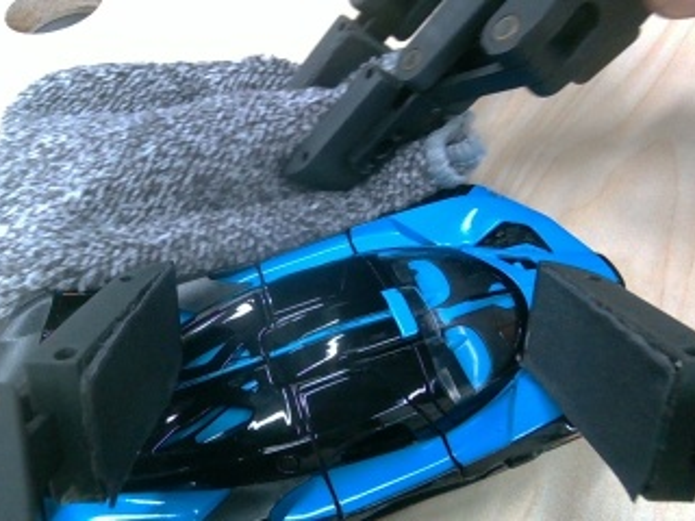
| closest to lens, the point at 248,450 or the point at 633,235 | The point at 248,450. |
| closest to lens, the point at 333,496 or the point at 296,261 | The point at 333,496. |
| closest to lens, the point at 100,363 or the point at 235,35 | The point at 100,363. |
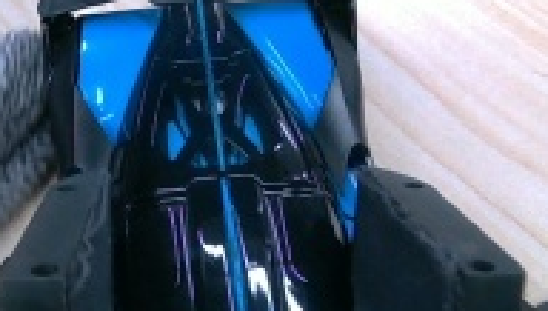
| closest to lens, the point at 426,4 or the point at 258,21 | The point at 258,21. |
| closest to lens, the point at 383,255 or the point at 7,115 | The point at 383,255. |
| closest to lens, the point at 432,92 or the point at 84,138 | The point at 84,138. |
